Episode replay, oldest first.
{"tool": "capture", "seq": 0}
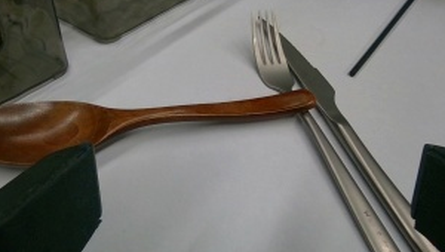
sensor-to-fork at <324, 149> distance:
7.1 inches.
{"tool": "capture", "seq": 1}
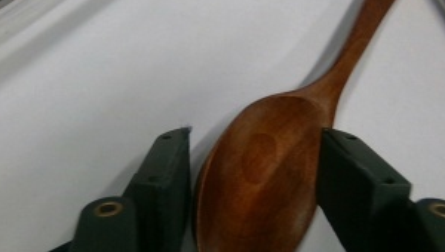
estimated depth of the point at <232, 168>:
3.7 inches.
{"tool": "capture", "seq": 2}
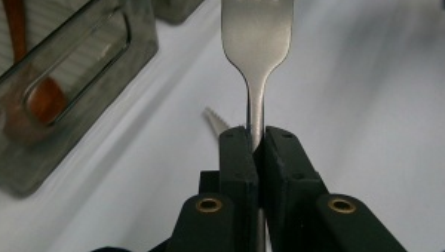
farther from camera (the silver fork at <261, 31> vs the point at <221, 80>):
The point at <221, 80>.
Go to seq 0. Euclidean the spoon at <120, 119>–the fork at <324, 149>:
4.4 inches.
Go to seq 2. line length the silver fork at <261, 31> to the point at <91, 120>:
6.2 inches.
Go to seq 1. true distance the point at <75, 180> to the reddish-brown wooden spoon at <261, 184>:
2.5 inches.
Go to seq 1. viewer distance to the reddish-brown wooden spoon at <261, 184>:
3.6 inches.
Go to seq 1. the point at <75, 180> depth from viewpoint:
4.3 inches.
